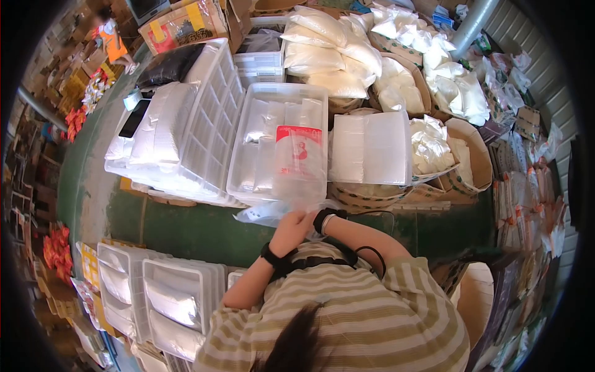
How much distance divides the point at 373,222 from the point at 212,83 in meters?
1.385

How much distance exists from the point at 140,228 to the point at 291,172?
1.629 meters

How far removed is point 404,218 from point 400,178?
742 millimetres

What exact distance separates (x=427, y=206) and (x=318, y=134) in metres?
1.153

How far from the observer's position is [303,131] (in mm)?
821

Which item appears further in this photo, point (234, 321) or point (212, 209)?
point (212, 209)

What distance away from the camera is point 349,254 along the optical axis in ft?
1.315

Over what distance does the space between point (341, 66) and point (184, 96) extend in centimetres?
83.6

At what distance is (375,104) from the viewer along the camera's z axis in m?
1.070

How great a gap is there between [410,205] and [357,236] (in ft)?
3.693

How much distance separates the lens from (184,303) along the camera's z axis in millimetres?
651

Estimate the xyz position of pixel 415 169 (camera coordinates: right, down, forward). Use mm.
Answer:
(625, -73, 829)

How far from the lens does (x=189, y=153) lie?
502 millimetres

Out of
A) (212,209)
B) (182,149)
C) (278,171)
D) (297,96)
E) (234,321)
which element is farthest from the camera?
(212,209)

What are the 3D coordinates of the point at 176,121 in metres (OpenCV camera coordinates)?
(-0.313, -0.170, 0.424)

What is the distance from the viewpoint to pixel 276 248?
1.171ft

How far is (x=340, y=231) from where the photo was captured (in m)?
0.419

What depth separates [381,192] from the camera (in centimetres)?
105.9

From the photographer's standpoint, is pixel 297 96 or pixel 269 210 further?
pixel 297 96

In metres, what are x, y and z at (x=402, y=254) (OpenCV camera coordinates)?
(0.211, 0.135, 0.304)

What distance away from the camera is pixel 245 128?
863 millimetres

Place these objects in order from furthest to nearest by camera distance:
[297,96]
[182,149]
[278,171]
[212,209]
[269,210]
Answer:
[212,209]
[297,96]
[278,171]
[269,210]
[182,149]

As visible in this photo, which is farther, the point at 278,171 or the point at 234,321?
the point at 278,171
